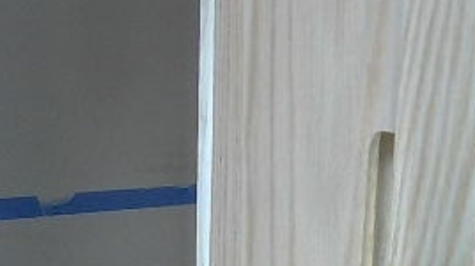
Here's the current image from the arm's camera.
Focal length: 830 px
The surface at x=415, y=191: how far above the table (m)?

0.172 m.

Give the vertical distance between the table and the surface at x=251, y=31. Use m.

0.056 m.

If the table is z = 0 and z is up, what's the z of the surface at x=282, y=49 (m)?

0.084 m.

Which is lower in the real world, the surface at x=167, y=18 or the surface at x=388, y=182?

The surface at x=167, y=18.

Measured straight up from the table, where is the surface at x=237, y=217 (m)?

0.047 m.

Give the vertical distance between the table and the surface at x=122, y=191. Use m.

0.000 m.

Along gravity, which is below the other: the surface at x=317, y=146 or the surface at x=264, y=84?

The surface at x=264, y=84.

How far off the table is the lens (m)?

0.364 m.

